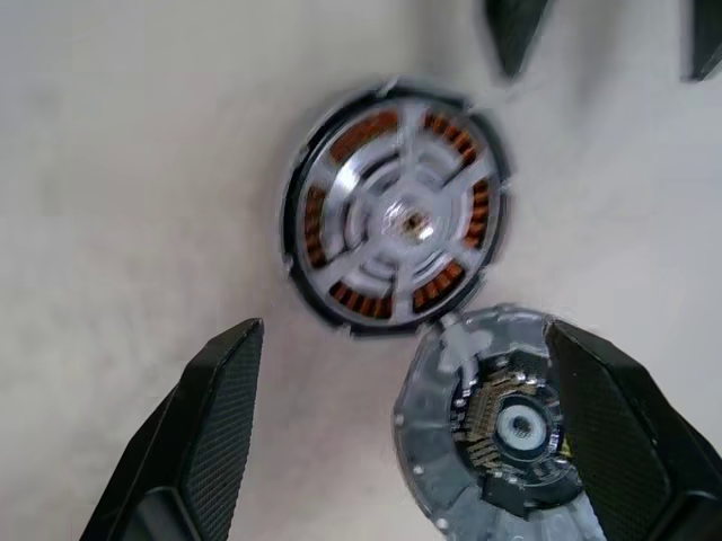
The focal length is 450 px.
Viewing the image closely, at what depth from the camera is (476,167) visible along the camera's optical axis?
0.158m

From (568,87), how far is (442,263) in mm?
101

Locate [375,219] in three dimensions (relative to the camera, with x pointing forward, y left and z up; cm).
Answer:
(15.1, -0.7, 1.8)

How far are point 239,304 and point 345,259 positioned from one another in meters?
0.040

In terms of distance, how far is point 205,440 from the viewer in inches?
2.67

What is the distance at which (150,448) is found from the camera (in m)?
0.065

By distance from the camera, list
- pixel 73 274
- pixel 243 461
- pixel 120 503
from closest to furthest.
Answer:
pixel 120 503, pixel 243 461, pixel 73 274

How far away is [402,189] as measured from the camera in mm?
152

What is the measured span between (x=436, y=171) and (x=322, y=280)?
0.054 m

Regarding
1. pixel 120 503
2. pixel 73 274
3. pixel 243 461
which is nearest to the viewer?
pixel 120 503

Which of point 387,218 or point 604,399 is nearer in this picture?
point 604,399

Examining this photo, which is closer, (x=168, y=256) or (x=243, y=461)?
(x=243, y=461)

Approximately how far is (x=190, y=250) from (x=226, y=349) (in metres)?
0.072

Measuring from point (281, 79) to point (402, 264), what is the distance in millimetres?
73

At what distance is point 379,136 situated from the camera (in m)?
0.148

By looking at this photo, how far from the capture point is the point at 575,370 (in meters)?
0.090

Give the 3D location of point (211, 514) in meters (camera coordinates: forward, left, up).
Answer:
(0.069, 0.022, -0.038)

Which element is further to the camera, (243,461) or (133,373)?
(133,373)

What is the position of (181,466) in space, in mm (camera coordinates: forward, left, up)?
(62, 24, -27)

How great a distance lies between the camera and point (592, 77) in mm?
196

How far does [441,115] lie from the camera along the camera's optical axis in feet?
0.501

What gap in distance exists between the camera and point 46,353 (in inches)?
5.44

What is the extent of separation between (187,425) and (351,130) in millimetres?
107
